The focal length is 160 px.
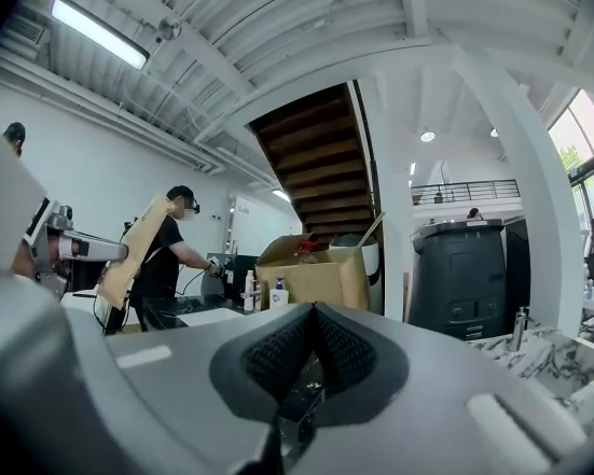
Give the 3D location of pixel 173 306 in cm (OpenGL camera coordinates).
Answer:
(-65.0, -36.4, -72.8)

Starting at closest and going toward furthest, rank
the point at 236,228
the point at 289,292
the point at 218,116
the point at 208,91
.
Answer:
the point at 289,292 < the point at 208,91 < the point at 218,116 < the point at 236,228

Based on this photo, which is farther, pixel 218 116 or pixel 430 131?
pixel 430 131

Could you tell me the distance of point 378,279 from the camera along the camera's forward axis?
147.7 centimetres

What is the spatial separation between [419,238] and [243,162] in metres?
2.501

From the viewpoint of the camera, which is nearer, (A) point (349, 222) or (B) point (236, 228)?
(A) point (349, 222)

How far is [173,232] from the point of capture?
956 mm

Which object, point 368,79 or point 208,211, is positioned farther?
point 208,211

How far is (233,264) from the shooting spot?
135.3 cm

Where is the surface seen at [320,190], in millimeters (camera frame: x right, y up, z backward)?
(334, 682, -2252)

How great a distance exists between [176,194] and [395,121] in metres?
5.169

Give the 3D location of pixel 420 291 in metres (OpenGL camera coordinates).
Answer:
(0.724, -0.336, -0.788)

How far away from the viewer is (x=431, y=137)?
3518mm

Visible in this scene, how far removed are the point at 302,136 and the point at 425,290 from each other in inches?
75.47

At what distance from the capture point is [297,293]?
0.754 metres

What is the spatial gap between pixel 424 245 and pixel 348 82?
5.207 feet

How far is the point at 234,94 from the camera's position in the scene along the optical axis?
140.0 centimetres

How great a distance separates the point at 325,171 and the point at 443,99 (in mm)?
4037

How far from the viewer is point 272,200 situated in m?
3.950

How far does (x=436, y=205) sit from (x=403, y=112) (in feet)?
10.780

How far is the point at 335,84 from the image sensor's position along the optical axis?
41.98 inches

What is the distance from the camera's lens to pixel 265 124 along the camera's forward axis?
5.710 feet

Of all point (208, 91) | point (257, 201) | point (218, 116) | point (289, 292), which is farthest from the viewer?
point (257, 201)
